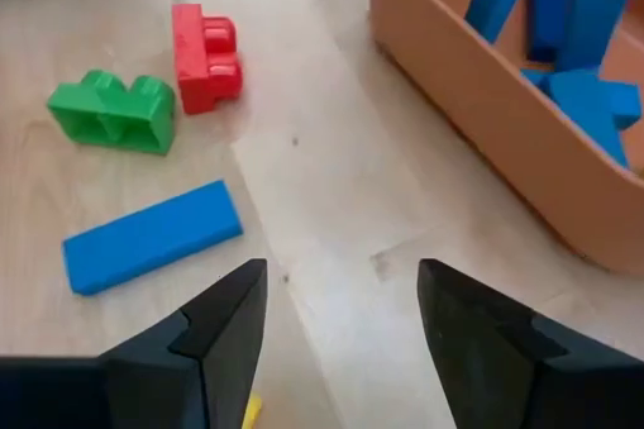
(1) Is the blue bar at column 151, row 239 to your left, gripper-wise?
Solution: Yes
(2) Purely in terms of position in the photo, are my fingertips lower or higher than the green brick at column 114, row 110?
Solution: In the photo, the fingertips appear lower than the green brick at column 114, row 110.
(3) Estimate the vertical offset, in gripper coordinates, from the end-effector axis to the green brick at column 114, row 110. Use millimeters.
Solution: Go 24 mm up.
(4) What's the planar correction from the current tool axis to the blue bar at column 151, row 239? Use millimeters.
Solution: It's 90 mm left and 36 mm down in the gripper's frame.
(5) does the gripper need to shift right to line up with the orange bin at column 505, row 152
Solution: Yes
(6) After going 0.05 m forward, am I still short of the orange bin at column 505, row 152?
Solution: Yes
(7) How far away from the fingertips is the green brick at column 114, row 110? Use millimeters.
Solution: About 177 mm.
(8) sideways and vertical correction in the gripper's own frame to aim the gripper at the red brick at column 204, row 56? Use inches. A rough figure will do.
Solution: Shift 3 in left and 2 in up.
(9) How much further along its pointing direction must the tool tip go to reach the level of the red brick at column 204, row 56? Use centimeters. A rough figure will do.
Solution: Looks like 16 cm.
